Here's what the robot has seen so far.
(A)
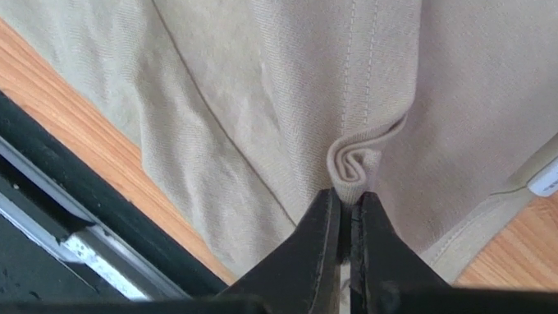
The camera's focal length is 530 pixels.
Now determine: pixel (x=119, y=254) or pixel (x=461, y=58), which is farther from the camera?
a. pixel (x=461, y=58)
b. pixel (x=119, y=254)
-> b. pixel (x=119, y=254)
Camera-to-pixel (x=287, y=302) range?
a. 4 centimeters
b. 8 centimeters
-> b. 8 centimeters
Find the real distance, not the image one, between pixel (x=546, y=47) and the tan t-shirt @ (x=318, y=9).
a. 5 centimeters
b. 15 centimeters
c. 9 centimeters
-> c. 9 centimeters
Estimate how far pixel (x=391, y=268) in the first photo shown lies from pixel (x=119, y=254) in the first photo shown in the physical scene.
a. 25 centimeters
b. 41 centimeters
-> a. 25 centimeters
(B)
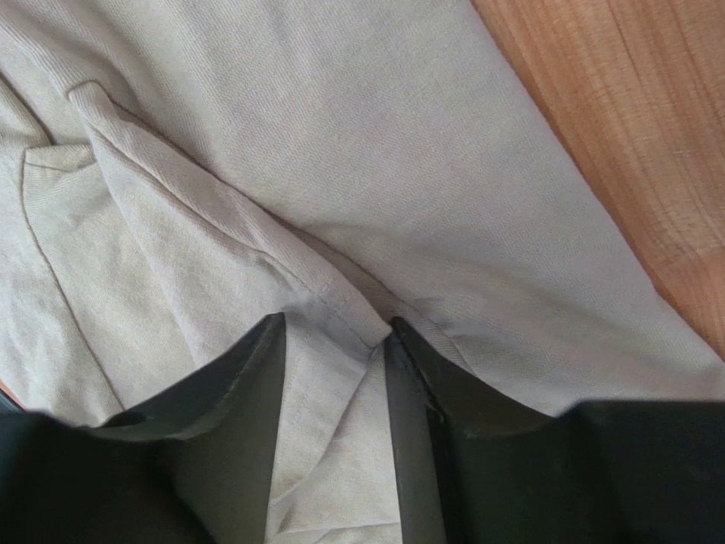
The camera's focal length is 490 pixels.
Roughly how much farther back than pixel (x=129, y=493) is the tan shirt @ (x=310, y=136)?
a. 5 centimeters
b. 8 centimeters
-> b. 8 centimeters
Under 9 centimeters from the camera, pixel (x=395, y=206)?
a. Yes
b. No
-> b. No
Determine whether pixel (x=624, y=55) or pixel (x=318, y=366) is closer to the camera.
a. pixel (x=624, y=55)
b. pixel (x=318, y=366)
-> a. pixel (x=624, y=55)
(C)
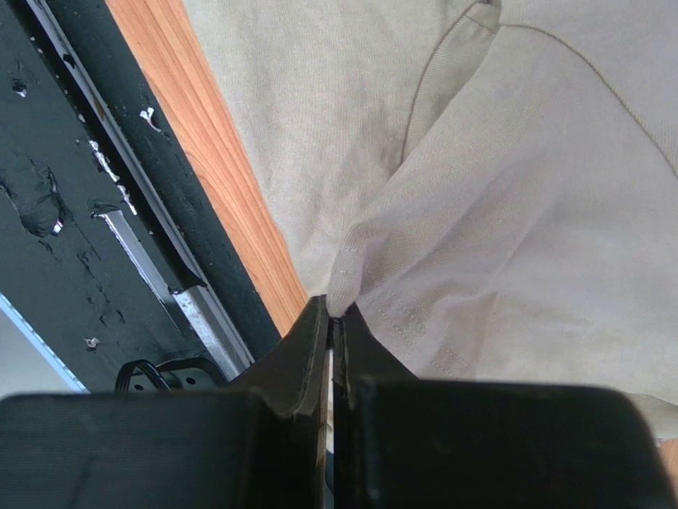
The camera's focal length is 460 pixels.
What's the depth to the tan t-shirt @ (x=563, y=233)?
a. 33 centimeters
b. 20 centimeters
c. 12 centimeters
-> b. 20 centimeters
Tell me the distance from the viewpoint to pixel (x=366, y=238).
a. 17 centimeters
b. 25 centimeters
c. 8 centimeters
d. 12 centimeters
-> a. 17 centimeters
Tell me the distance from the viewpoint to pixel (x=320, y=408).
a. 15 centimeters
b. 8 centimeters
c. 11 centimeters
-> b. 8 centimeters
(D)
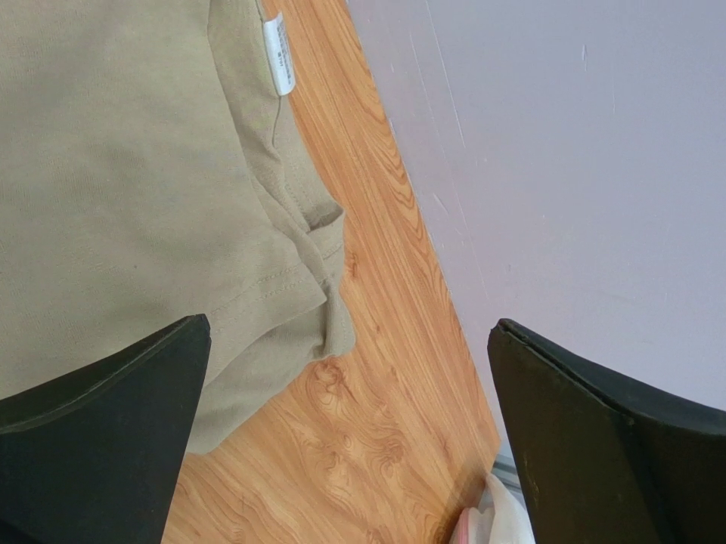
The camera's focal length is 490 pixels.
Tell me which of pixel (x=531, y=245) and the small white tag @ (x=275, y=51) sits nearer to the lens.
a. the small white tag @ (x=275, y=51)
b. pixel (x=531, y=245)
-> a. the small white tag @ (x=275, y=51)
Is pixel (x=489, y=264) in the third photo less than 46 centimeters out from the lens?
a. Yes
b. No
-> a. Yes
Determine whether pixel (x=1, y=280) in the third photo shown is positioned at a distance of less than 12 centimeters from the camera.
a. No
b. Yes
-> a. No
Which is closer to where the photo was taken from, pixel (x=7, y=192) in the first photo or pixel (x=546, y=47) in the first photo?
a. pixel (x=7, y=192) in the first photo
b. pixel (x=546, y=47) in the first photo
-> b. pixel (x=546, y=47) in the first photo
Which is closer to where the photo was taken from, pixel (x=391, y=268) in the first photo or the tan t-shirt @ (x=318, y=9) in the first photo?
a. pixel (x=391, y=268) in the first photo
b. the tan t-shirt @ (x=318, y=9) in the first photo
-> a. pixel (x=391, y=268) in the first photo
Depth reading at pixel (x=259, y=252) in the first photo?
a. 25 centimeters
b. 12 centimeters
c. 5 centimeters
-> a. 25 centimeters
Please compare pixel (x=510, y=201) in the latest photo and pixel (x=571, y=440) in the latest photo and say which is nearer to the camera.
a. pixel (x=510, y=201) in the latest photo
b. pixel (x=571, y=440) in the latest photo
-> b. pixel (x=571, y=440) in the latest photo
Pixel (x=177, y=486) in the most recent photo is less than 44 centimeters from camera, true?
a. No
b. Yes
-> b. Yes
